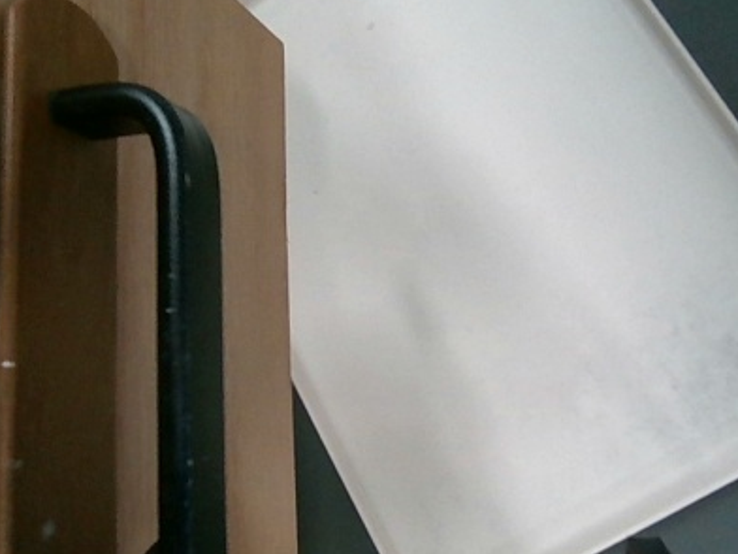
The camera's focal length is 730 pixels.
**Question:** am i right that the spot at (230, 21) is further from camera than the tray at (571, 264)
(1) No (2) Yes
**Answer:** 1

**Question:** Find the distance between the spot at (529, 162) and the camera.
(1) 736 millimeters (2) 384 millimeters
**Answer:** 2

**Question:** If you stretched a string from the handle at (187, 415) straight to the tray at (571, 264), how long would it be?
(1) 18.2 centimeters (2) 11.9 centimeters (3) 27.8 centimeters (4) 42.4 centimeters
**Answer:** 3

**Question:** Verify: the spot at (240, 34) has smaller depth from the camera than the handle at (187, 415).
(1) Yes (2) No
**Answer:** 2

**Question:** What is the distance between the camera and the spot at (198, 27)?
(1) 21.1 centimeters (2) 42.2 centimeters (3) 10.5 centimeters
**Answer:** 1

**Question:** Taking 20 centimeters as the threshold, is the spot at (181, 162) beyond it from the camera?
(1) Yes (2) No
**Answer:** 2

